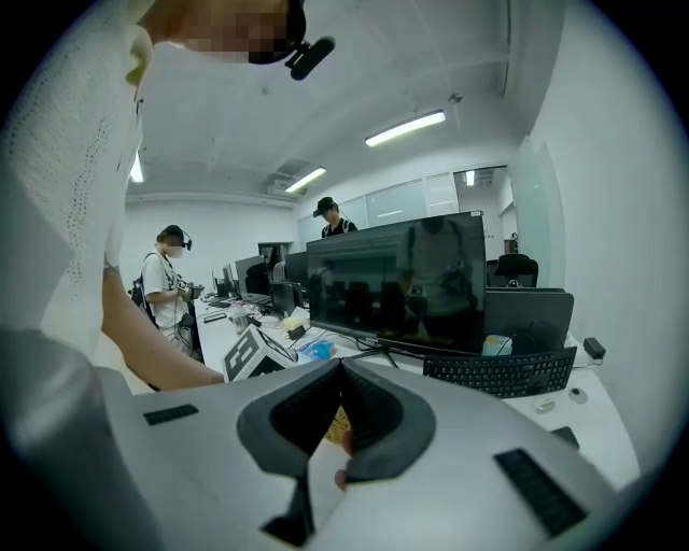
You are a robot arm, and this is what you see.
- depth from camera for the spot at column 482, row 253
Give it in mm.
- about 309 mm
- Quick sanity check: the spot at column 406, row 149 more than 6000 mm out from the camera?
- nope
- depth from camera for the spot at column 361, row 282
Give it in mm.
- about 521 mm
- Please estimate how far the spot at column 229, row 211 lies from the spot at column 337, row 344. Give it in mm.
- about 4224 mm
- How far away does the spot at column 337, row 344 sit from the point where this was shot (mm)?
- about 699 mm
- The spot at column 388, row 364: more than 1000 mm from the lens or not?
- nope
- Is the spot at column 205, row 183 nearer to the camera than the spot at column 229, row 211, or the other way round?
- the spot at column 205, row 183
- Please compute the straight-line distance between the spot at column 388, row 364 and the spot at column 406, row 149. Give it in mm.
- about 3313 mm
